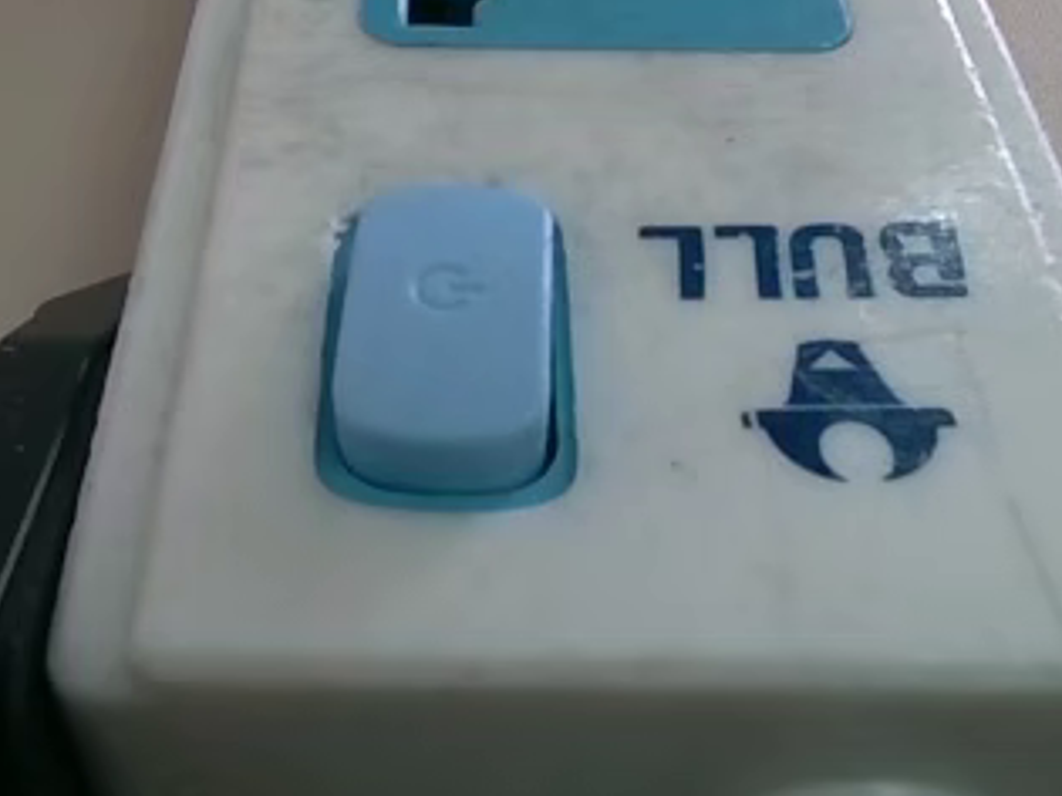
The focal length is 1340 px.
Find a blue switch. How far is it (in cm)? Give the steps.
Pixel: (450, 298)
Edges: (334, 335), (556, 346)
Span in the image = sqrt((556 - 334)^2 + (346 - 335)^2) = 222 px
Physical span ≈ 1.1 cm
Depth = focal length * physical span / span in the image = 1340 * 1.1 / 222 = 6.6 cm
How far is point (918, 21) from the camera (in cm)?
8.8
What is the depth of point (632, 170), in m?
0.078
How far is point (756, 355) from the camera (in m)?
0.069
